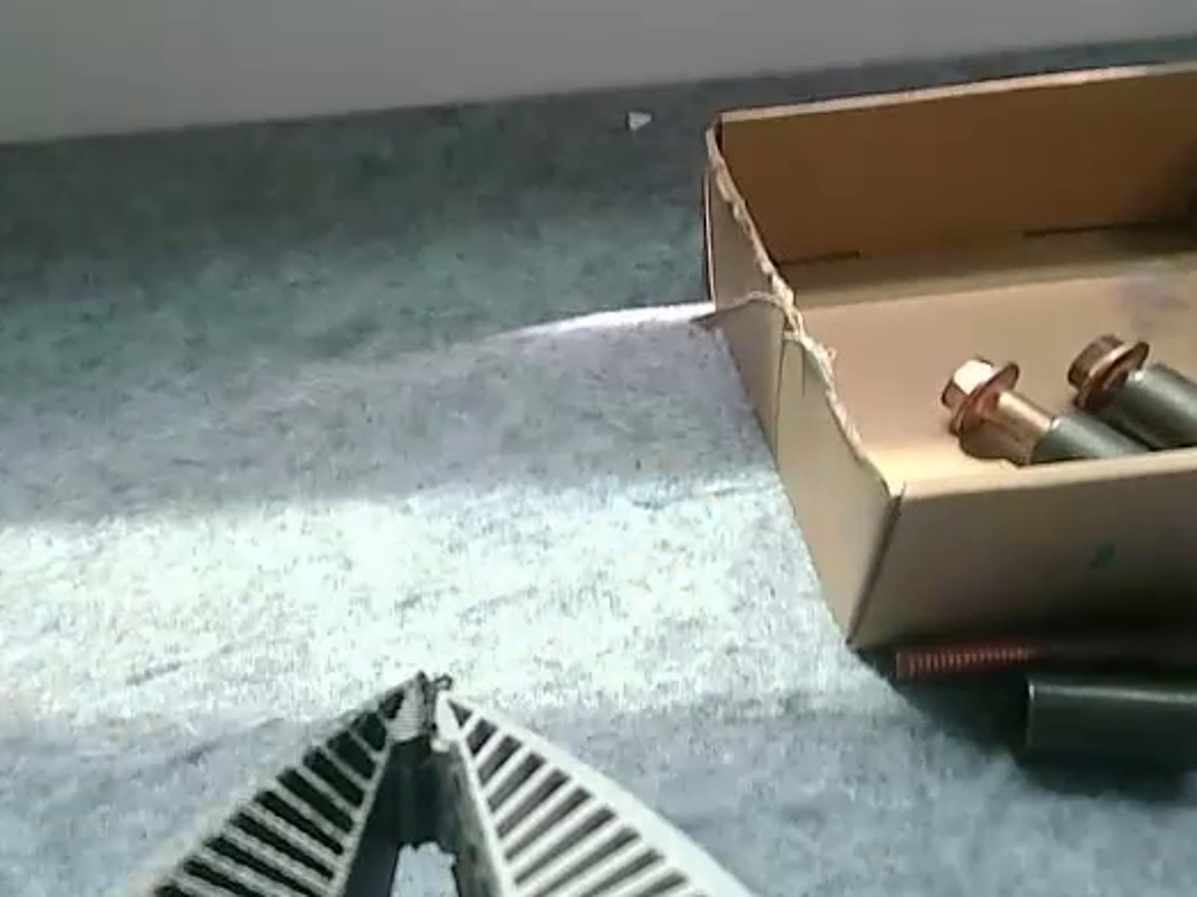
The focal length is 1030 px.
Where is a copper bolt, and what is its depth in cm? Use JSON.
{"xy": [1104, 365], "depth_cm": 25.4}
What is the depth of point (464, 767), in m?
0.112
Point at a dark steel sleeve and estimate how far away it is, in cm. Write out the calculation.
Location: (1088, 721)
Edges: (1121, 765), (1124, 680)
Size in the image = sqrt((1124 - 1121)^2 + (765 - 680)^2) = 85 px
Real size ≈ 1.6 cm
Distance from the camera = focal length * real size / size in the image = 1030 * 1.6 / 85 = 19.4 cm
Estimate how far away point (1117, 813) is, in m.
0.197
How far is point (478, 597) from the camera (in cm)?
24.6
